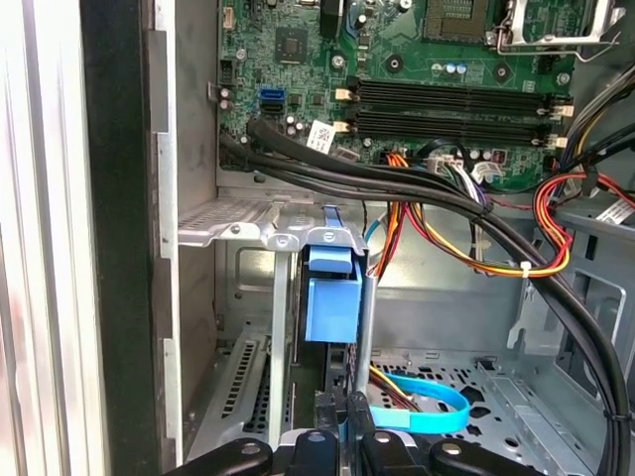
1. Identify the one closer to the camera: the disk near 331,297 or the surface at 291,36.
The disk near 331,297.
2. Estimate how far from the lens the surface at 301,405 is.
About 17.4 cm.
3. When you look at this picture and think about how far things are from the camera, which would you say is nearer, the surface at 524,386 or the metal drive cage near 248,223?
The metal drive cage near 248,223.
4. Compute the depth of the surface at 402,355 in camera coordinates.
About 33.5 cm.
